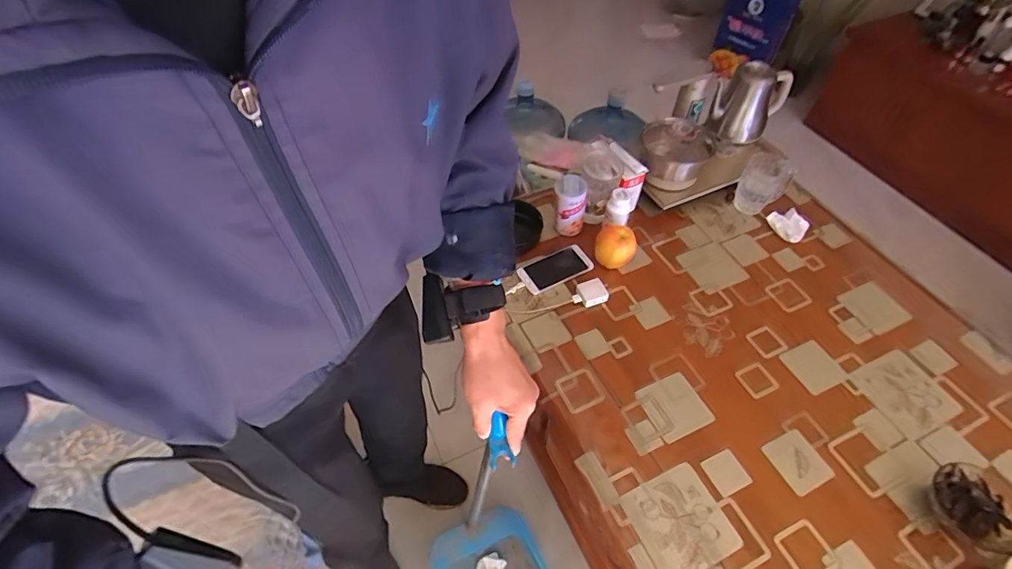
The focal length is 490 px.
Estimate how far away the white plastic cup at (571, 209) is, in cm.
101.2
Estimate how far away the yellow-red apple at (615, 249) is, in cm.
97.7
